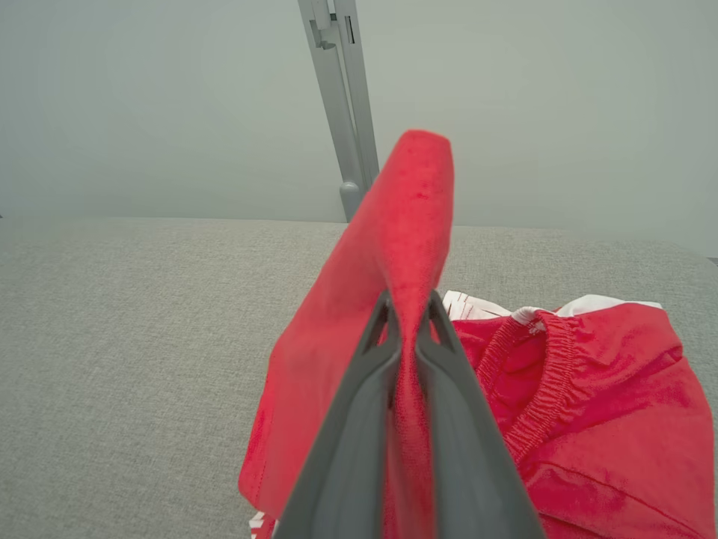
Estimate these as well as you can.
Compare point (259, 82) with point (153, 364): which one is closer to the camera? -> point (153, 364)
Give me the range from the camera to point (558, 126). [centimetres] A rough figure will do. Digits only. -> 51
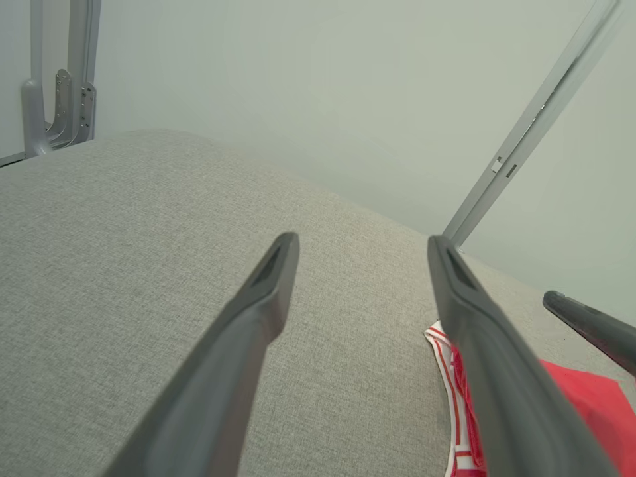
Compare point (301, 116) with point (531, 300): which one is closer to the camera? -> point (531, 300)
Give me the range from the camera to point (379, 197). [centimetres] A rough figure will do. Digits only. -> 80
